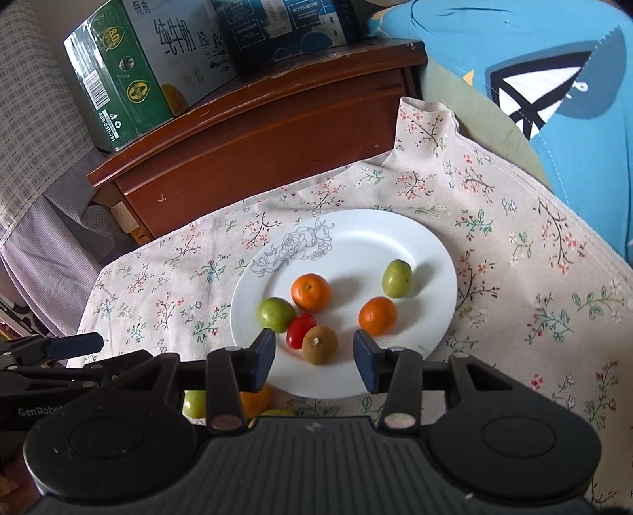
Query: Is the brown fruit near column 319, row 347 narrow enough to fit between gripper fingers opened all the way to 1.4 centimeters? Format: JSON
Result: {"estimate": false}
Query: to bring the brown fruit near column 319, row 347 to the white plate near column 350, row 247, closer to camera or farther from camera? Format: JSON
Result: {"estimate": "farther"}
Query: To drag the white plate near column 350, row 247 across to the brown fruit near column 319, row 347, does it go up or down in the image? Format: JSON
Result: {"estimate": "down"}
